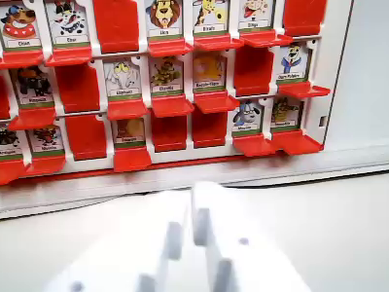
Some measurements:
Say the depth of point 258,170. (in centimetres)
Depth: 29.6 cm.
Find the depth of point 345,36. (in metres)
Close to 0.259 m.
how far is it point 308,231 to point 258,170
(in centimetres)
Around 6.4 cm, point to point.
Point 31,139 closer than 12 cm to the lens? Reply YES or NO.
NO
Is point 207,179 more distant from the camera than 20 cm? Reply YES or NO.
YES
